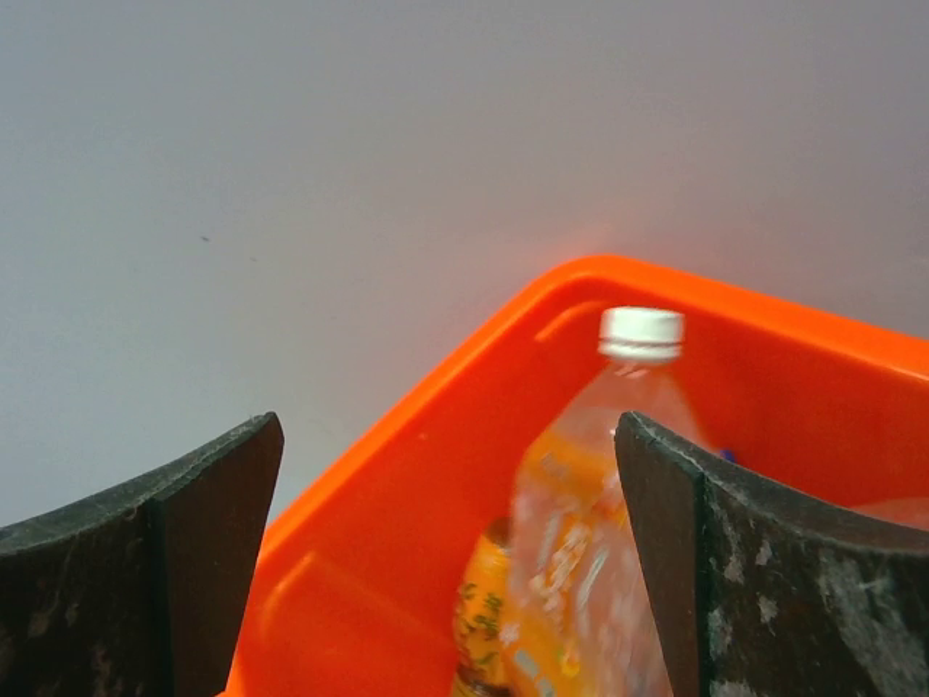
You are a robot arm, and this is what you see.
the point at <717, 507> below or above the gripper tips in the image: below
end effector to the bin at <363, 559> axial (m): 0.04
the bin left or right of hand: left
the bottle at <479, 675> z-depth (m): 0.32
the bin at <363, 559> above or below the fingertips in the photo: below
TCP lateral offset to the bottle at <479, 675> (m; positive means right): +0.01
